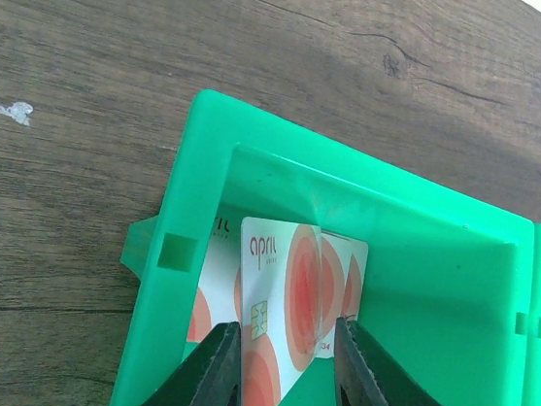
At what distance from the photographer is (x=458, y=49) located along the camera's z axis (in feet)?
0.77

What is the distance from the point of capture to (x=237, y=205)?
5.91 inches

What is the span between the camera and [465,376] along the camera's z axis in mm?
124

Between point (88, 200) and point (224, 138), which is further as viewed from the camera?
point (88, 200)

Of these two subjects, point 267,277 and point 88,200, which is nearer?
point 267,277

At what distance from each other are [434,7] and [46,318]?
259 mm

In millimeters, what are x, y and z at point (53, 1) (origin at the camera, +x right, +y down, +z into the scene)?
(-80, -74, 143)

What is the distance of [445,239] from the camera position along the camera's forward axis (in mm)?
132

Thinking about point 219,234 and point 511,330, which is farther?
point 219,234

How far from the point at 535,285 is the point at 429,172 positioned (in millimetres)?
105

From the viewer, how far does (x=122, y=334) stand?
14.2 centimetres

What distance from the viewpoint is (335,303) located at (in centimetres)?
17.3

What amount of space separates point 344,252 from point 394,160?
6.4cm

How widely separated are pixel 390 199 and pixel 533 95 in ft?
0.79

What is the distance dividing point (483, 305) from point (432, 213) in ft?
0.15

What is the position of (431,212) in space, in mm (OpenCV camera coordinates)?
(46, 3, 106)

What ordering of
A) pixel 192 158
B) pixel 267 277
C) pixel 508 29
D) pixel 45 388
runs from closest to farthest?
pixel 192 158 → pixel 267 277 → pixel 45 388 → pixel 508 29

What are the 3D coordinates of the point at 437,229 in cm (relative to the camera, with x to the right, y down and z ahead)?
(5.4, 0.9, 12.1)

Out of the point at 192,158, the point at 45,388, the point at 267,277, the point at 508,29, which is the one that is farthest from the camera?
the point at 508,29

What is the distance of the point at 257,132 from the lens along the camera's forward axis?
8.6cm

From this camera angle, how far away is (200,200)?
0.260 ft

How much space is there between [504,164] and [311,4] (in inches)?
6.46

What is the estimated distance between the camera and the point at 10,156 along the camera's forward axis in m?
0.13
